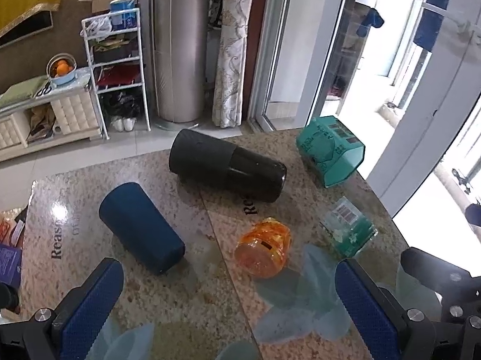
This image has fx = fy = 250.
The big black cylindrical flask at <227, 170> or the speckled stone bench at <177, 326>: which one is nearer the camera?

The speckled stone bench.

Measure longest side of the big black cylindrical flask at <227, 170>.

Approx. 17.7 cm.

Along the viewing direction, how far away is the teal hexagonal tin at <330, 151>?

Approx. 38.8 cm.

Tell me the distance between the camera and the dark blue plastic cup at <141, 225>.

Approx. 29.3 cm.

Camera-to-small orange translucent jar at <262, 248> range?

Approx. 28.6 cm.

